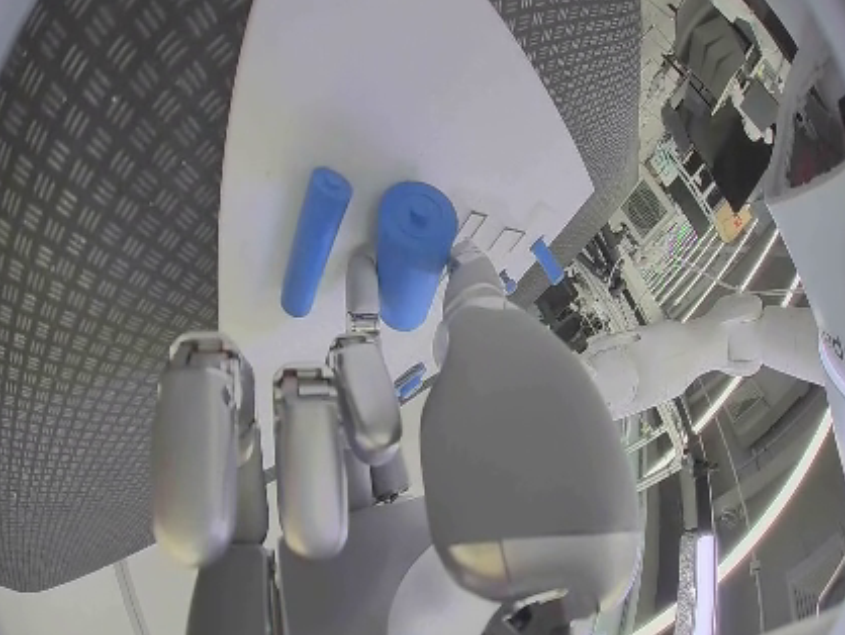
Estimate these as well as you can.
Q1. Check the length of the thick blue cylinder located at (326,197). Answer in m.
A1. I make the thick blue cylinder located at (326,197) about 0.050 m.

